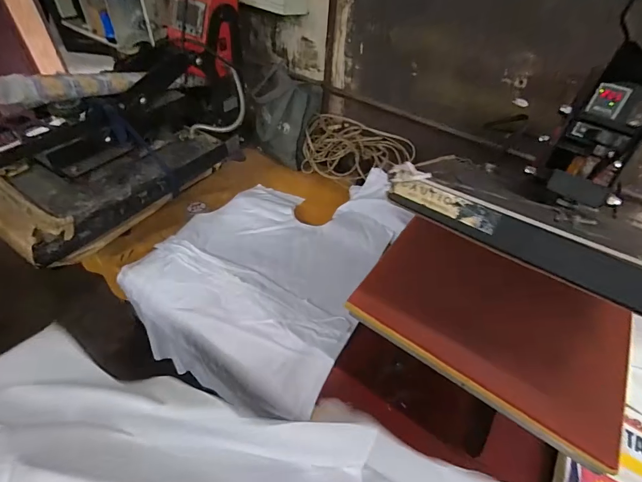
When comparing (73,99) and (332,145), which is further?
(332,145)

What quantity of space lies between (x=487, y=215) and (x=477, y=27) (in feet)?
2.323

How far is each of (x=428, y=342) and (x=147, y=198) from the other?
0.699m

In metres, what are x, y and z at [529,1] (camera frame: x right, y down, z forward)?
(0.457, -0.527, 0.756)

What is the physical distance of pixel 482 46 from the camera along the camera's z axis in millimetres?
855

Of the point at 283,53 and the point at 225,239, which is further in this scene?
the point at 283,53

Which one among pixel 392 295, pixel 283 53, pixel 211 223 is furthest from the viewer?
pixel 283 53

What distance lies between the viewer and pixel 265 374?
0.690m

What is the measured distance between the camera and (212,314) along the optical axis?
76.9 centimetres

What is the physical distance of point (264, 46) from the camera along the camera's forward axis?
118.9cm

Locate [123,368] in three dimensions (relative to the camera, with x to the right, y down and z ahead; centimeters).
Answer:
(-64.2, 41.6, 111.8)

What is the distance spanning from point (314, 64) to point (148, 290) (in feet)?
2.824

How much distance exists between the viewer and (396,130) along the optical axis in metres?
1.116

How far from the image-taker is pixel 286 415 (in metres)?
0.653

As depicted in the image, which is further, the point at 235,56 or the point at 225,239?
the point at 235,56

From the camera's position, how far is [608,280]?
36.3 cm

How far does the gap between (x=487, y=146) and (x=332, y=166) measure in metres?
0.479

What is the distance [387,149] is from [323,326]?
621 mm

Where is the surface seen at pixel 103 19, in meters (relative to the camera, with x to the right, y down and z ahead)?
(-0.743, -0.756, 1.174)

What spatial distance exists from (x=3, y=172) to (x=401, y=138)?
1055 mm

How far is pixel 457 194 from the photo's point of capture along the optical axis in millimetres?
384

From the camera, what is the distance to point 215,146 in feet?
3.115

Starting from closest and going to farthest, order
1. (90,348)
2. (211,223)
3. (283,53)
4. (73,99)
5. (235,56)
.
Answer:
(73,99), (211,223), (235,56), (283,53), (90,348)
